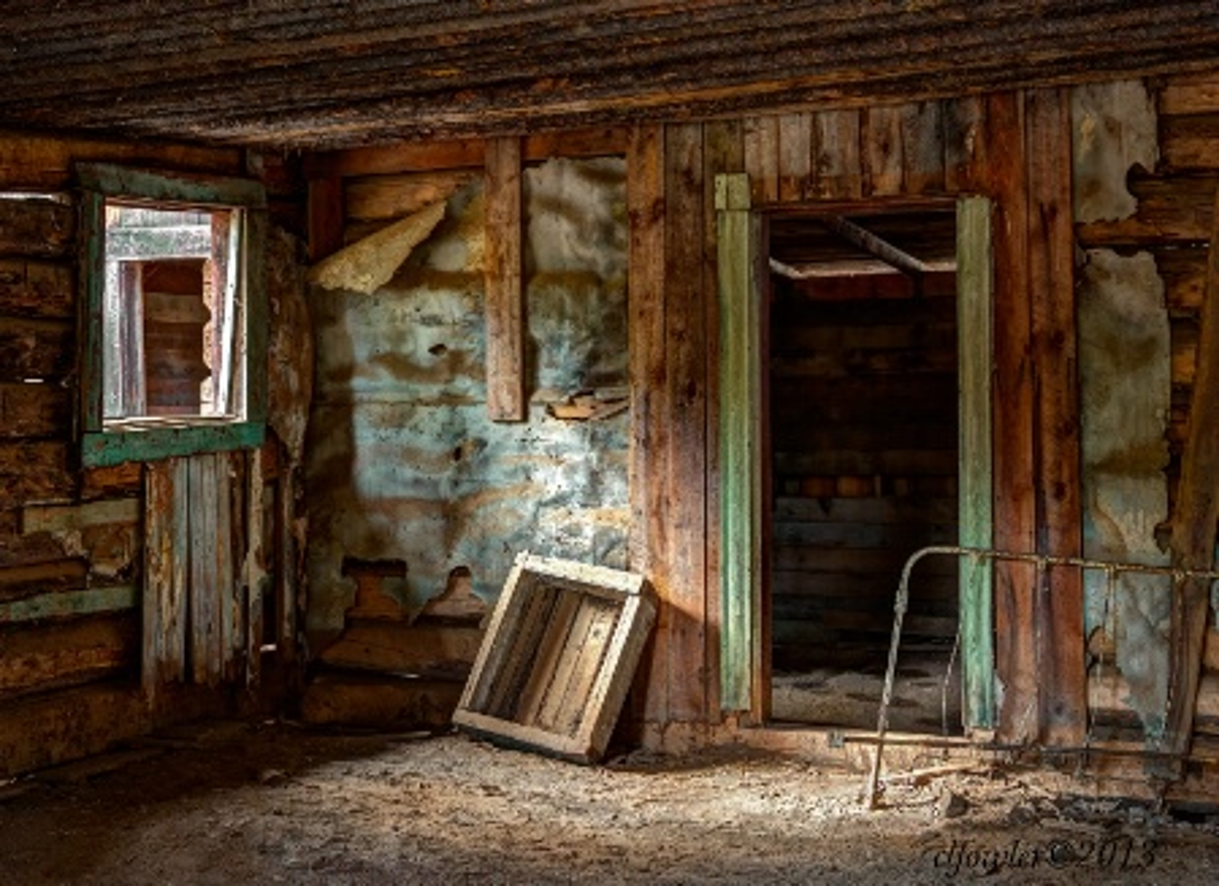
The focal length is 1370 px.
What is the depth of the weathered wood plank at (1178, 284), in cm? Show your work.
Endpoints: (1181, 246), (1181, 315)
True span ≈ 27.0 cm
Span in the image = 315 - 246 = 69 px
Depth = focal length * true span / span in the image = 1370 * 27.0 / 69 = 536.1 cm
